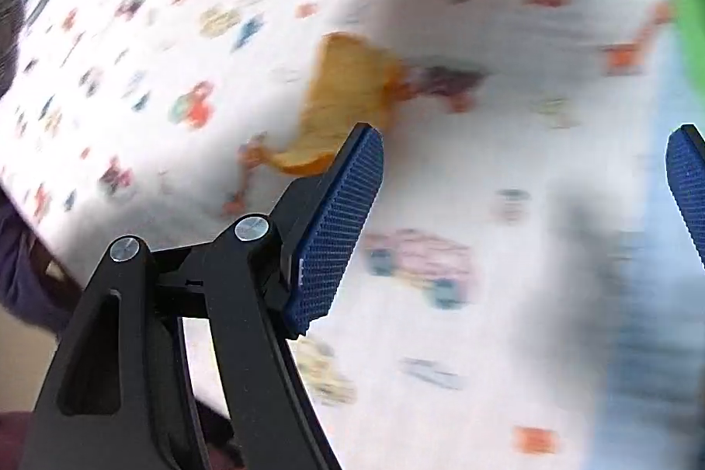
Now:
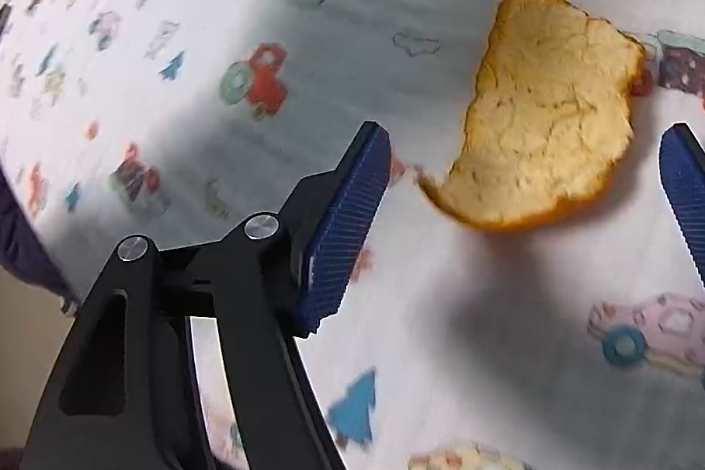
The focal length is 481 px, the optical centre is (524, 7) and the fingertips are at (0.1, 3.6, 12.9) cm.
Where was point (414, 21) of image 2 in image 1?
[287, 60]
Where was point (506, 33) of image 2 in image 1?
[326, 63]
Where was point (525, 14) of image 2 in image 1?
[337, 50]
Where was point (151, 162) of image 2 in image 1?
[126, 167]
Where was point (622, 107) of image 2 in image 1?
[385, 107]
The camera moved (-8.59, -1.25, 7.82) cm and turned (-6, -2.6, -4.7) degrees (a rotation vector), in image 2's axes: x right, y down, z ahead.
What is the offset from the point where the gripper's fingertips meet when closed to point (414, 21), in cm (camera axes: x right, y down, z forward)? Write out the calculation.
Same point in image 1: (287, 60)
Lens distortion: too large to triangulate
Estimated depth ≈ 18.9 cm
Right of the camera = (x − centre x) × depth ÷ focal length = (414 − 524) × 18.9 ÷ 481 = -4.3 cm
Down from the camera = (y − centre y) × depth ÷ focal length = (21 − 7) × 18.9 ÷ 481 = 0.6 cm
From the fingertips = (right, down, depth) − fingertips = (-4.3, 0.6, 18.9) − (0.1, 3.6, 12.9) = (-4.4, -3.0, 6.0) cm
Between the fingers? no
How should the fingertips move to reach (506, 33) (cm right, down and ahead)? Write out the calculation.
Same point in image 1: (326, 63)
Lens distortion: too large to triangulate
Estimated depth ≈ 15.8 cm
Right of the camera = (x − centre x) × depth ÷ focal length = (506 − 524) × 15.8 ÷ 481 = -0.6 cm
Down from the camera = (y − centre y) × depth ÷ focal length = (33 − 7) × 15.8 ÷ 481 = 0.9 cm
From the fingertips = (right, down, depth) − fingertips = (-0.6, 0.9, 15.8) − (0.1, 3.6, 12.9) = (-0.7, -2.7, 2.9) cm
Between the fingers? no
